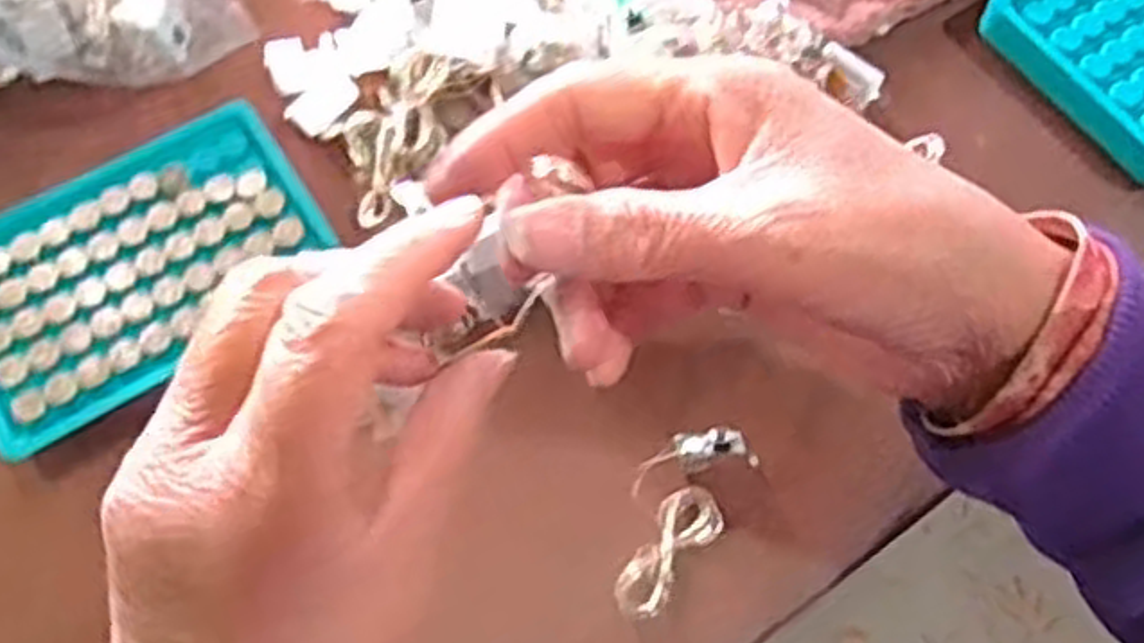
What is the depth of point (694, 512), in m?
0.37
